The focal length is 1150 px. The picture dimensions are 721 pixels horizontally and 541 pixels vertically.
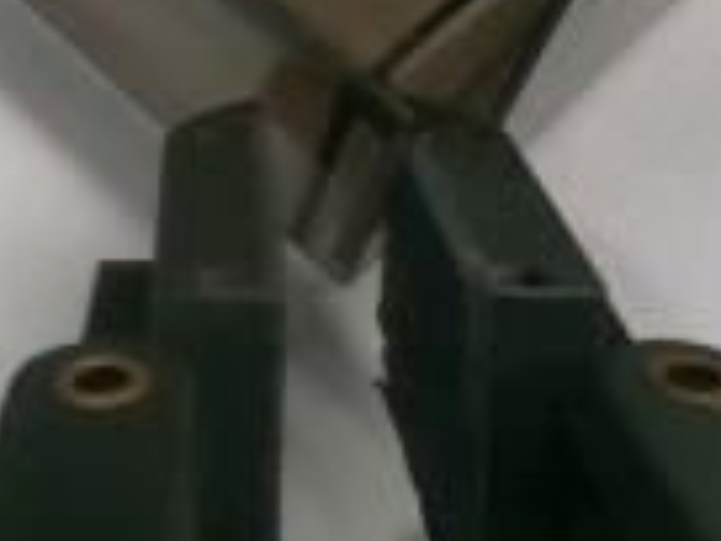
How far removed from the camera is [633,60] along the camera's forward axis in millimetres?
143

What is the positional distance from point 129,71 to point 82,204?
0.01 m

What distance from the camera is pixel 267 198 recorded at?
0.08m

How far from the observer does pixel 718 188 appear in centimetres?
13.7

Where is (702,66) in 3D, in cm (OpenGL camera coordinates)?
(4.1, 2.5, -14.5)

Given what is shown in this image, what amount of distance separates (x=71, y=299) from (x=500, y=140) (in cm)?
4.9

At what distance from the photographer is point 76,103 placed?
125 mm

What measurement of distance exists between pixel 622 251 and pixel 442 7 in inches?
1.99

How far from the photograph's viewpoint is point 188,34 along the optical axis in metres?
0.10

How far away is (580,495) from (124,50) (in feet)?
0.21

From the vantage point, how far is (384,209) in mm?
95

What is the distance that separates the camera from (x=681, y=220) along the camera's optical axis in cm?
13.4

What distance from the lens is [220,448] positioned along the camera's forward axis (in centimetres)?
7.5

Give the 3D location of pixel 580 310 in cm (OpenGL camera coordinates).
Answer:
(1.3, -0.2, -7.5)

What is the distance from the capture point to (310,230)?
102 millimetres

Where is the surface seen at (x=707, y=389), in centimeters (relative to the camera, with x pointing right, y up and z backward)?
(2.1, -0.7, -7.5)

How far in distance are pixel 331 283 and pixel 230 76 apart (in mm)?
23
